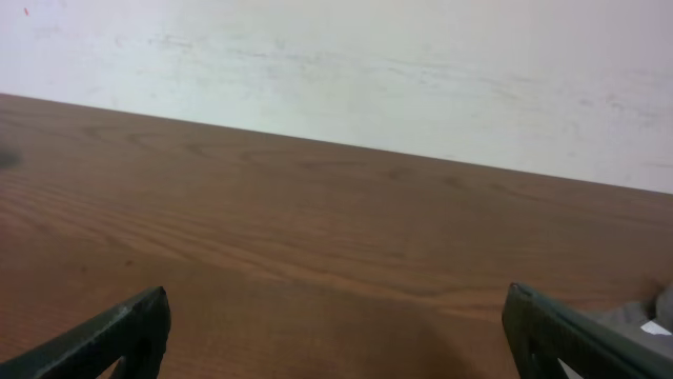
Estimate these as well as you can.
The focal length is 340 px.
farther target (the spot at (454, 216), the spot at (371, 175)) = the spot at (371, 175)
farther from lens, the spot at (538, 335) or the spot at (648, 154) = the spot at (648, 154)
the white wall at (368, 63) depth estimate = 53.1 centimetres
